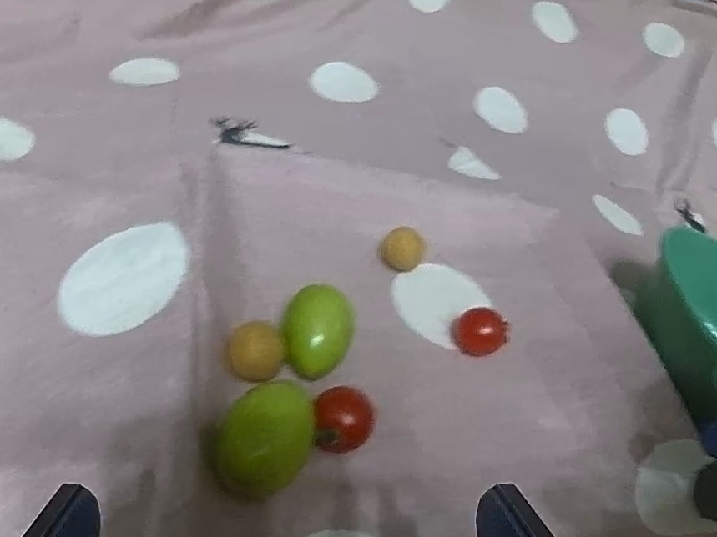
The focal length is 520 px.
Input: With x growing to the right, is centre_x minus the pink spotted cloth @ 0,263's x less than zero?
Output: no
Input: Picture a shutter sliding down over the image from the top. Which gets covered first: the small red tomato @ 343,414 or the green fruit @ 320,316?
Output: the green fruit
